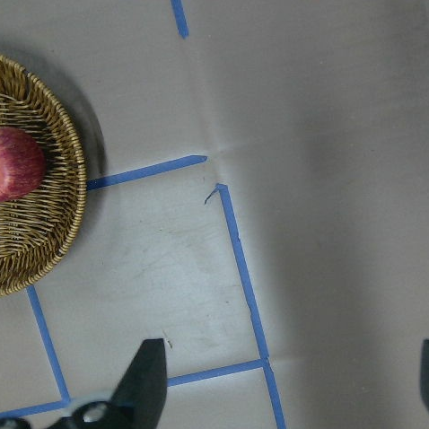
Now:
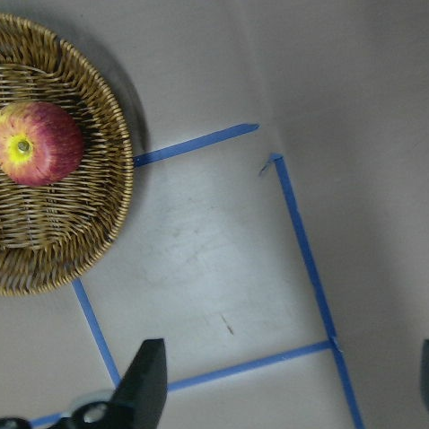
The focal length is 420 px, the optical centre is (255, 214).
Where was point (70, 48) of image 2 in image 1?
[36, 80]
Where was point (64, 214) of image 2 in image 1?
[24, 228]
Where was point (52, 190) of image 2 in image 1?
[15, 206]
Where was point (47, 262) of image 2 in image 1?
[3, 270]
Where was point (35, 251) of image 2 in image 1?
out of view
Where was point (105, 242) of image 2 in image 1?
[56, 256]
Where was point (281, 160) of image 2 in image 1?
[225, 190]
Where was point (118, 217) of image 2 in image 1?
[69, 234]
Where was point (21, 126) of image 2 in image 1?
out of view
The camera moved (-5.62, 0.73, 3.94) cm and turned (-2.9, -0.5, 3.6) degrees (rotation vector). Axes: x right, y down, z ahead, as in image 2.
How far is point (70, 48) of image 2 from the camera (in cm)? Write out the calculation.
Same point in image 1: (36, 80)
Lens distortion: small
With the camera's turn undone = (36, 80) rotated by (2.9, 0.5, -3.6) degrees = (28, 71)
Disparity in x = 28 - 70 = -42 px
Pixels from centre = 28 - 255 = -227 px
Depth = (focal length * move right - pixels from centre * move ahead) / disparity = (420 * (-5.62) - (-227) * 3.94) / (-42) = (-2360.4 - (-894.38)) / (-42) = -1466.02 / (-42) = 34.9 cm
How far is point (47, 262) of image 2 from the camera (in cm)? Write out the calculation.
Same point in image 1: (3, 270)
Lens distortion: small
With the camera's turn undone = (3, 270) rotated by (2.9, 0.5, -3.6) degrees = (13, 264)
Disparity in x = 13 - 47 = -34 px
Pixels from centre = 13 - 255 = -242 px
Depth = (focal length * move right - pixels from centre * move ahead) / disparity = (420 * (-5.62) - (-242) * 3.94) / (-34) = (-2360.4 - (-953.48)) / (-34) = -1406.92 / (-34) = 41.4 cm
